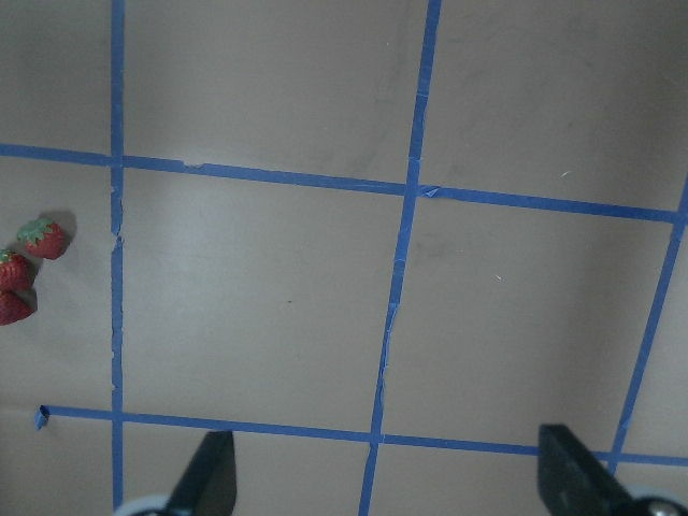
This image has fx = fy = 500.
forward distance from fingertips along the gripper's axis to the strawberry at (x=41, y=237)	0.236 meters
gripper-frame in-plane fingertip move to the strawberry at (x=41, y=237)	0.255 meters to the left / 0.051 meters up
